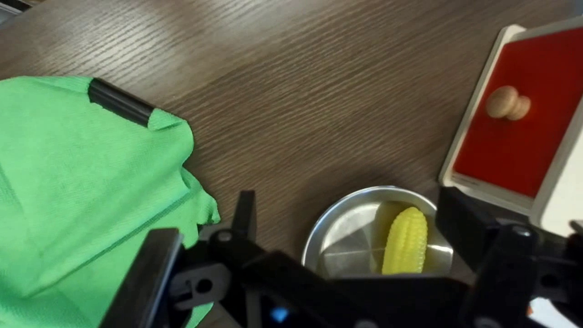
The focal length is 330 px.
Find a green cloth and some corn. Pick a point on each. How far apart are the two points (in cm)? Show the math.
Green cloth: pixel (91, 182), depth ≈ 28.5 cm
Corn: pixel (406, 238), depth ≈ 30.1 cm
Difference in the image plane ≈ 27.8 cm
Depth difference = 30.1 − 28.5 = 1.6 cm
Straight-line distance = √(difference in the image plane² + depth difference²) = √(27.8² + 1.6²) = 27.8 cm
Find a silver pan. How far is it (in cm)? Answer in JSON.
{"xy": [348, 251], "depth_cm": 32.4}
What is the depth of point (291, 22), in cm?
27.8
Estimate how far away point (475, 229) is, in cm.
12.4
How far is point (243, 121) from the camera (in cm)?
29.1
